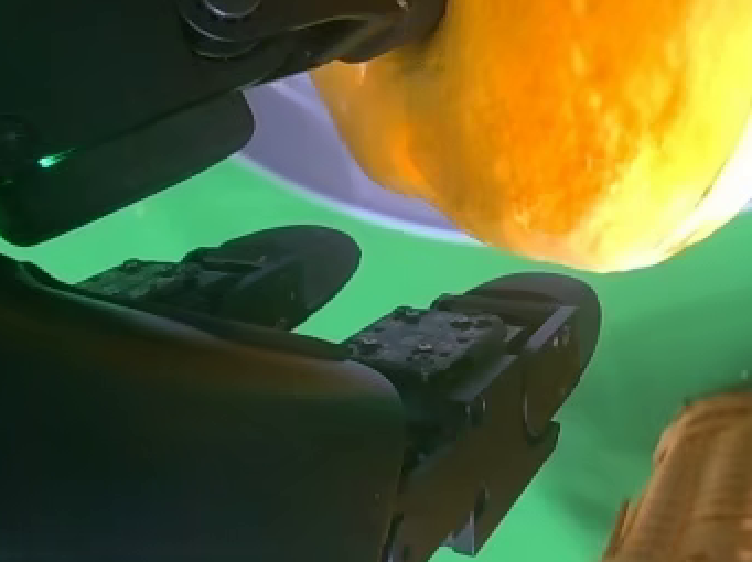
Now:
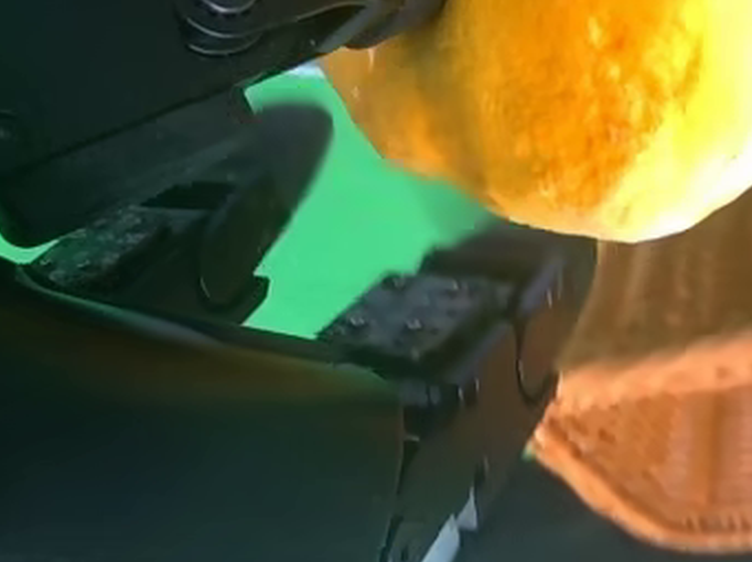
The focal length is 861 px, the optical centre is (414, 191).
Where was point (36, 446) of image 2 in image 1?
on the gripper
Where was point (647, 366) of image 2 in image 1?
out of view
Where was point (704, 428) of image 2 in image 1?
out of view
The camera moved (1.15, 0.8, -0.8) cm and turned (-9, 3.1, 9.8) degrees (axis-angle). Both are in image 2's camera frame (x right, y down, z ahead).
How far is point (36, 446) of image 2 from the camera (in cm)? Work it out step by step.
In image 1: it moves with the camera, so can't triangulate
Depth by eye: about 5.4 cm
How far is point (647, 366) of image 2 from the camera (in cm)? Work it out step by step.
In image 1: out of view, so can't triangulate
Depth by eye: about 23.0 cm
